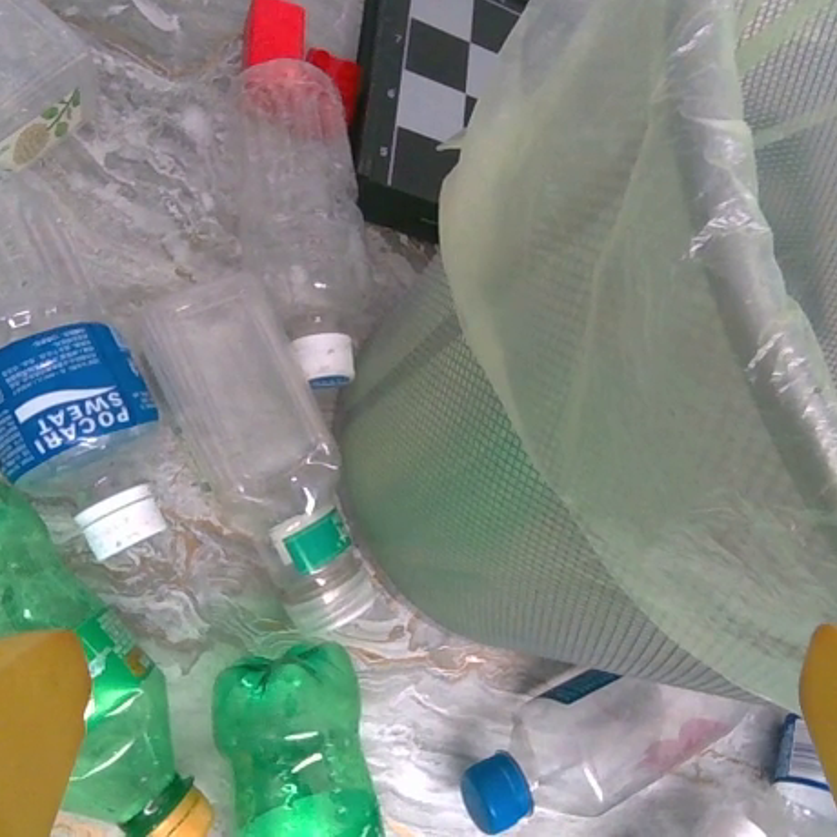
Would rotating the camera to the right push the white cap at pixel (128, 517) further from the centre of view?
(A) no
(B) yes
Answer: B
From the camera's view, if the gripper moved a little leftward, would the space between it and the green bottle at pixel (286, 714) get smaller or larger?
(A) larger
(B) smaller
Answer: B
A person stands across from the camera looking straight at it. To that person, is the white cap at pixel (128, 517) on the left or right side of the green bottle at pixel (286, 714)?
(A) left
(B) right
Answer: B
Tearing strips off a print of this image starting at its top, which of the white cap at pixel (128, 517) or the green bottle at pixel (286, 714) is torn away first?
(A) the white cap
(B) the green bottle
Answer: A
